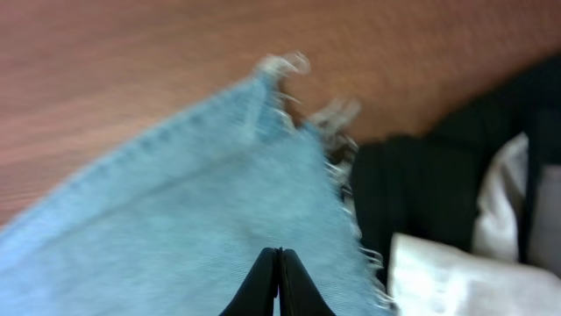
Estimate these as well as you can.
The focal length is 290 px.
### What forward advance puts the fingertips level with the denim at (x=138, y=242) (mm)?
It's 79 mm.

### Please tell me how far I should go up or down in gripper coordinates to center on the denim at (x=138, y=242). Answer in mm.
Move the gripper 62 mm down.

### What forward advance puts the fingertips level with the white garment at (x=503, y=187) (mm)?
It's 32 mm.

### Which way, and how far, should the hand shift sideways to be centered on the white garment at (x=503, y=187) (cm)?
That's 9.6 cm to the right.

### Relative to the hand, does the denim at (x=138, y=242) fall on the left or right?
The answer is left.

